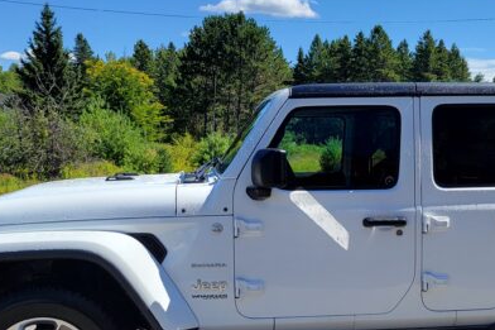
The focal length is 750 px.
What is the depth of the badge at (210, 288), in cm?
386.4
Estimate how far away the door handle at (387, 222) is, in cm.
393.7
